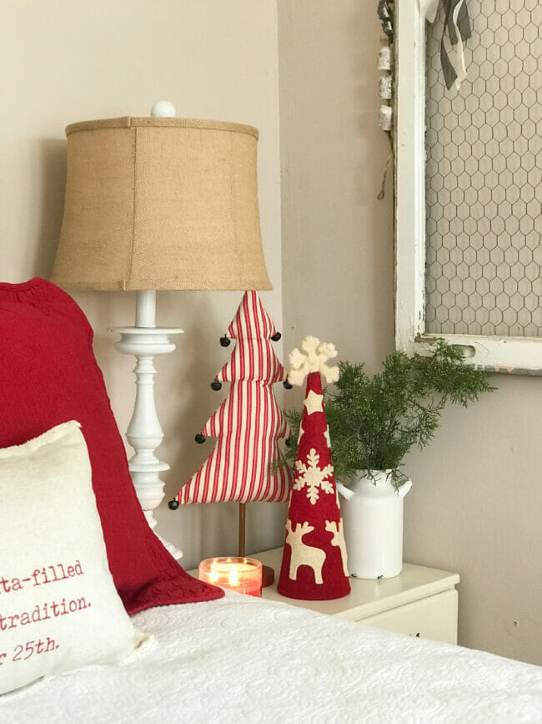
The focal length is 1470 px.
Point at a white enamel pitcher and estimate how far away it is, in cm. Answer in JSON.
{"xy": [373, 524], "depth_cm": 234.9}
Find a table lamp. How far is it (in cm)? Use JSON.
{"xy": [158, 235], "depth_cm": 210.5}
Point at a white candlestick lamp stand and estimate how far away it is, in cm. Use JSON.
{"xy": [143, 405], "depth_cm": 222.8}
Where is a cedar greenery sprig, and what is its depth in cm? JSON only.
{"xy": [392, 408], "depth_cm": 232.4}
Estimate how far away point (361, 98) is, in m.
2.508
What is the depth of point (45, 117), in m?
2.269
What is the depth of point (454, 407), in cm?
240.5
